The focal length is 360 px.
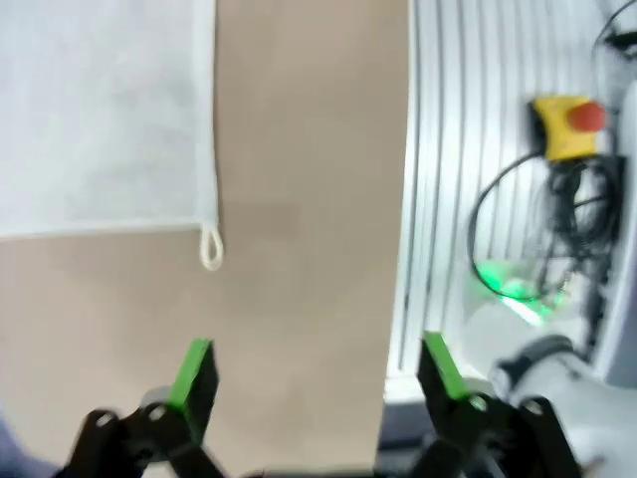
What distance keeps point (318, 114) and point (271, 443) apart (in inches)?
14.48

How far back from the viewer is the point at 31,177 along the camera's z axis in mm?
285

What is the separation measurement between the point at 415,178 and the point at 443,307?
19.2 centimetres

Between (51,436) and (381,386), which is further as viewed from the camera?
(51,436)

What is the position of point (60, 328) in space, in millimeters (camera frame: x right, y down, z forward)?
(-300, 96, 339)

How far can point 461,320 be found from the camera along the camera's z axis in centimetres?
50.3

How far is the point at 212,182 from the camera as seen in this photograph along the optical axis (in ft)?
0.97

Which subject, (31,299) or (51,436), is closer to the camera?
(31,299)

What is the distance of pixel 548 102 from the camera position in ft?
1.21

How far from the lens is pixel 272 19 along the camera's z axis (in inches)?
10.04

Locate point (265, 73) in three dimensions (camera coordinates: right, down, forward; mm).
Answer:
(-42, -140, 270)

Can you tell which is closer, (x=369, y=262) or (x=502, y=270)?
(x=369, y=262)

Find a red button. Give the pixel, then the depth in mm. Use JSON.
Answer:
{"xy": [589, 117], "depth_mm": 316}

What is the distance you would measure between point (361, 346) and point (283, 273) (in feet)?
0.36

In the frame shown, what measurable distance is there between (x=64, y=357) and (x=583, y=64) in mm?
822

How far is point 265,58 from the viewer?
266mm

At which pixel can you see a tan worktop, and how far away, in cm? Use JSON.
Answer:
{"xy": [300, 250], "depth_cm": 31.7}

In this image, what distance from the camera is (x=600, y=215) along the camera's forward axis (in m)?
0.45

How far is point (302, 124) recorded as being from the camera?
284 mm
